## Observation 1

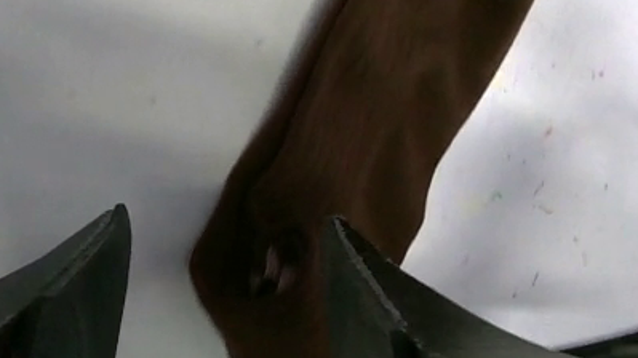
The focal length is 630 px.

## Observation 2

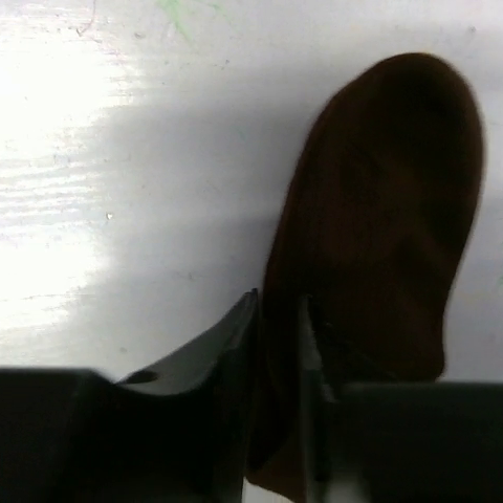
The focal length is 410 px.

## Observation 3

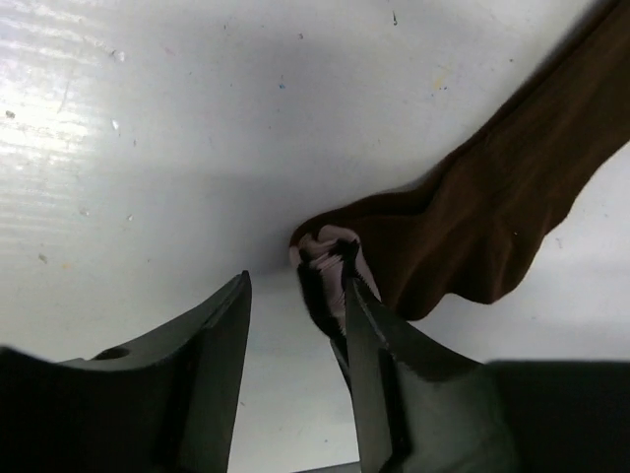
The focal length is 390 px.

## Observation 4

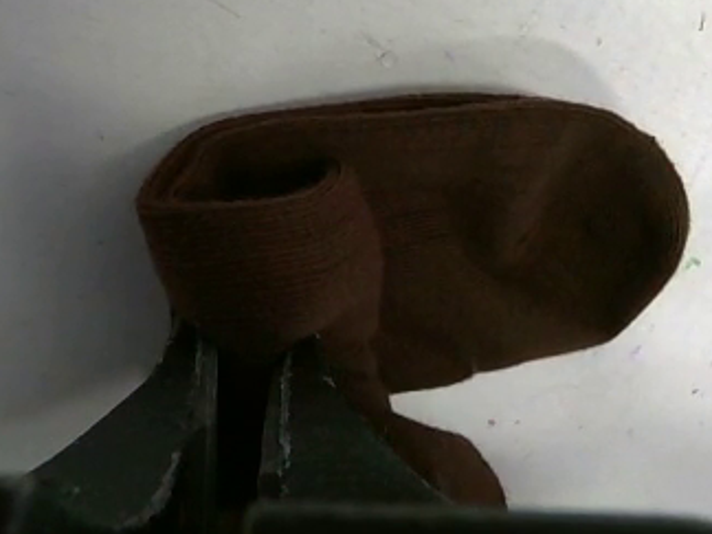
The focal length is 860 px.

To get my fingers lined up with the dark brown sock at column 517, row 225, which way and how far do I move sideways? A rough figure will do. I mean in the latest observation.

Right 5 cm.

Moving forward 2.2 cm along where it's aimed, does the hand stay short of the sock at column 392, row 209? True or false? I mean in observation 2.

True.

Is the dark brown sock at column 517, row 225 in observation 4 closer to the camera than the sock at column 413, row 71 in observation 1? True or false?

True.

